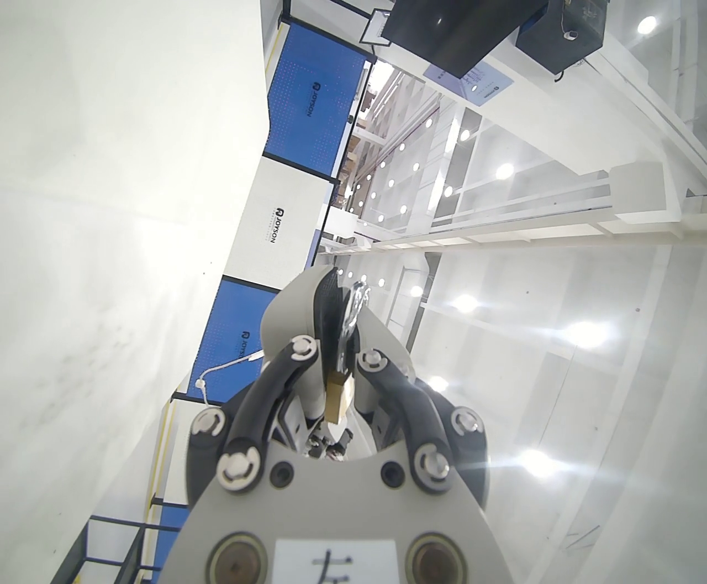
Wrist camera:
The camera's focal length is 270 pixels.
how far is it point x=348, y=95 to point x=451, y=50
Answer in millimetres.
1335 millimetres

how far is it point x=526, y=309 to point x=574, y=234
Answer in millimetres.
1528 millimetres

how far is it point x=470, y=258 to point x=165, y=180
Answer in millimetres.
6869 millimetres

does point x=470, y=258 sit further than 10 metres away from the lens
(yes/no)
no

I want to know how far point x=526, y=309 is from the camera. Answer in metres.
4.902 metres

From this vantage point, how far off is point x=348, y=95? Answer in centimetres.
300.2 centimetres

